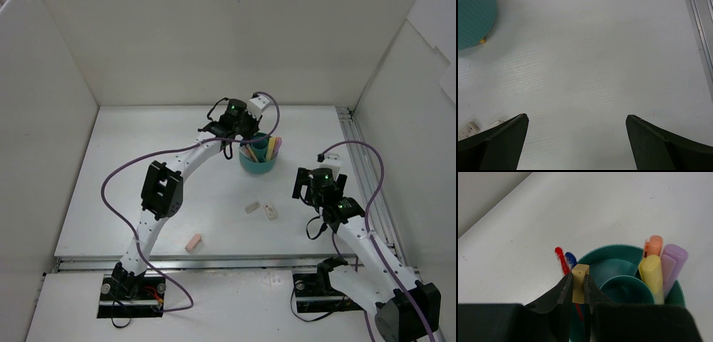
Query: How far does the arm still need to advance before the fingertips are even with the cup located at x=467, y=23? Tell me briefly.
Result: About 13.0 cm, forward only.
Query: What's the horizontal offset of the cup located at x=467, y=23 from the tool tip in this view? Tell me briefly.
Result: Just about 14.4 cm to the left.
